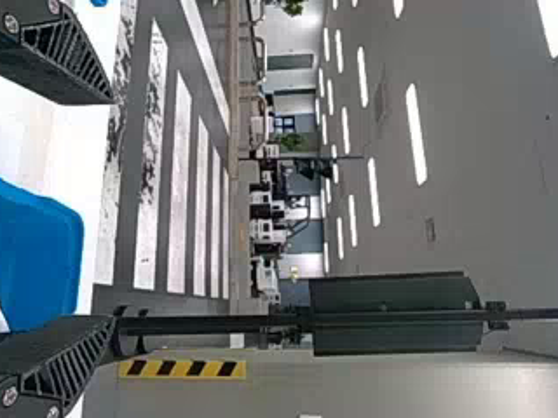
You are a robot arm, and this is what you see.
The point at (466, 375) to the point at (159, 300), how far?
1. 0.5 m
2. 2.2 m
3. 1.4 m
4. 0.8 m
2
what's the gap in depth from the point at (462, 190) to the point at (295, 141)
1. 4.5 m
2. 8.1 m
1
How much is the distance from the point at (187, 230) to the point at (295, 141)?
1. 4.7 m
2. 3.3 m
1
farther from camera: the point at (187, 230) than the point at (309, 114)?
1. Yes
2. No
2
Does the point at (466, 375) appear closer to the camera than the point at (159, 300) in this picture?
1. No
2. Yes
2
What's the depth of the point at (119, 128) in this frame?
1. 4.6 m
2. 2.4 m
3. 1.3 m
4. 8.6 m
2
